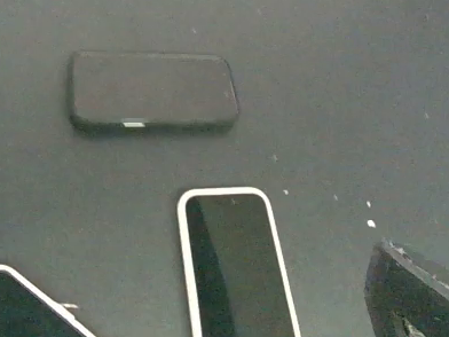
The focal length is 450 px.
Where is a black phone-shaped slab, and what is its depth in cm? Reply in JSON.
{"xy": [152, 91], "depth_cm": 39.7}
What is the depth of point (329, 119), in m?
0.437
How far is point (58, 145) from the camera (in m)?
0.366
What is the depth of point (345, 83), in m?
0.466
